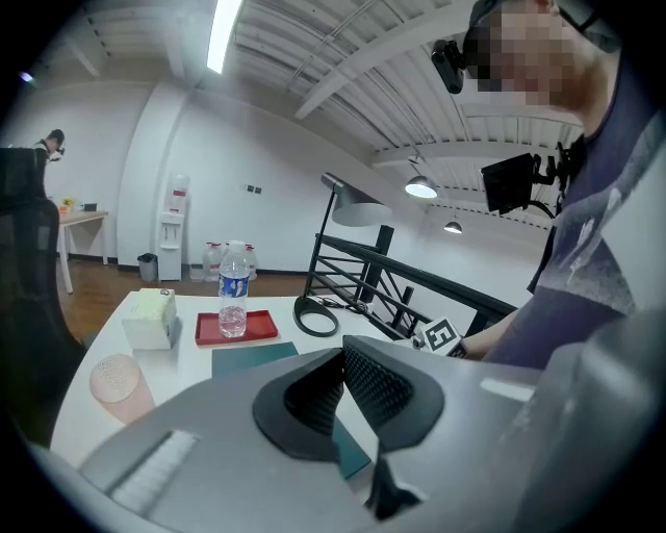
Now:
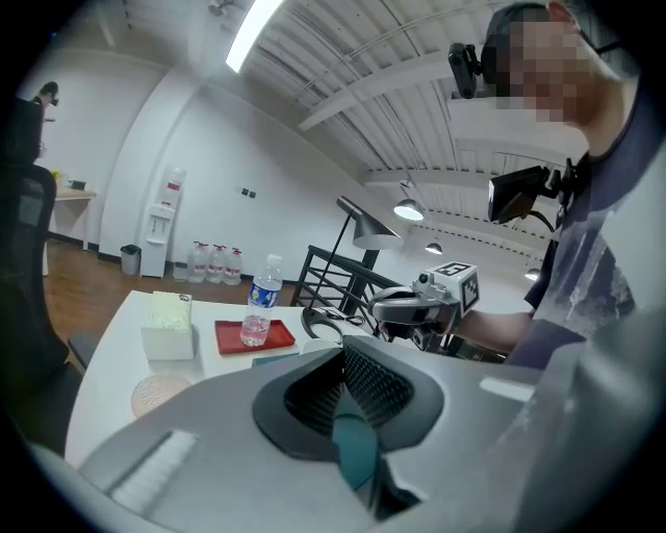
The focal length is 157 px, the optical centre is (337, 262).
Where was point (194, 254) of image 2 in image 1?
[208, 255]
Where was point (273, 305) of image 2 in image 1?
[242, 294]
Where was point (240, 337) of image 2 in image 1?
[219, 329]
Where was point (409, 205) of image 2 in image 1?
[420, 182]
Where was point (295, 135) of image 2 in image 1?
[293, 125]
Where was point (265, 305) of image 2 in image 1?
[232, 294]
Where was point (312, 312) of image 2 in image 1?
[306, 301]
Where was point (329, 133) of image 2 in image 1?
[327, 118]
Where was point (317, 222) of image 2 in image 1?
hidden
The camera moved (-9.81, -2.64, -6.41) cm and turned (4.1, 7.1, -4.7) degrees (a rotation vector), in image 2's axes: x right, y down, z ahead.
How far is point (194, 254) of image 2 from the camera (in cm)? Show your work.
In image 1: (208, 255)
Lens distortion: too large to triangulate
Depth ≈ 163.1 cm
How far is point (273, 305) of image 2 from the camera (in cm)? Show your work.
In image 1: (242, 294)
Lens distortion: too large to triangulate
Depth ≈ 33.4 cm
